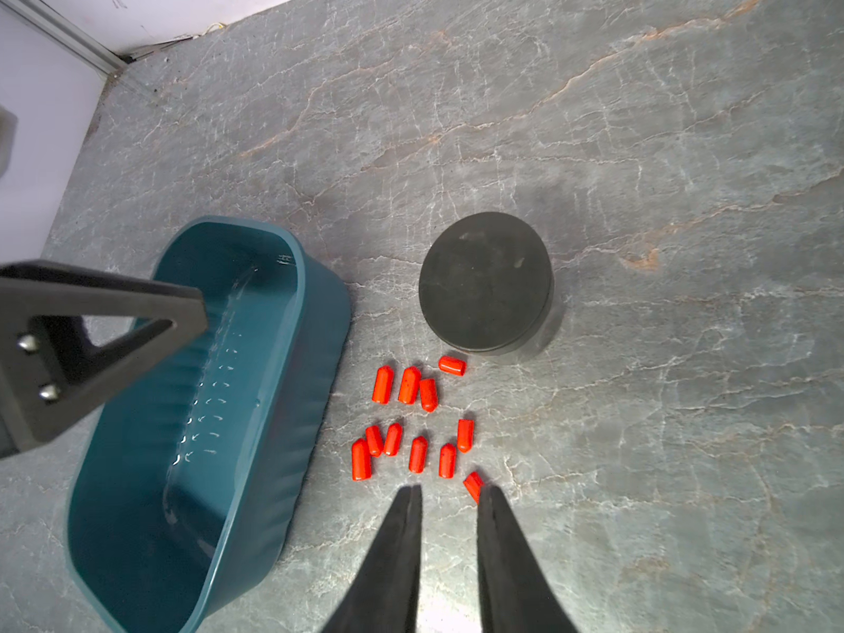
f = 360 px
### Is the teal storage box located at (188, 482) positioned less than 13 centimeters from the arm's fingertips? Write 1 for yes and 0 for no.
0

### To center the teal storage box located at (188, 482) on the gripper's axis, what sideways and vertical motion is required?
left by 22.0 centimeters / down by 16.9 centimeters

